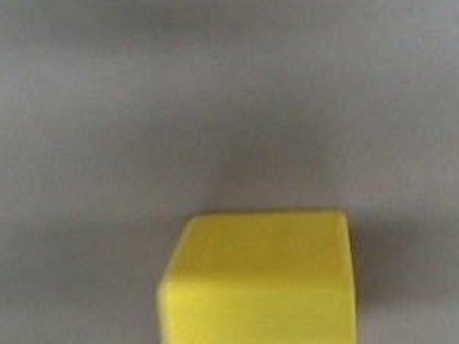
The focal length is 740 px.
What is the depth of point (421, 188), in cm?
22.9
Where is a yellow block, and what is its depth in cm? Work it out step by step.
Location: (259, 285)
Endpoints: (164, 336), (355, 329)
Span in pixels = sqrt((355 - 164)**2 + (336 - 329)**2) = 191 px
True span ~ 4.9 cm
Distance from the camera = focal length * true span / span in pixels = 740 * 4.9 / 191 = 19.0 cm
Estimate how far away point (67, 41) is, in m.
0.222
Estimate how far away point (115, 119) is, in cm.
22.7
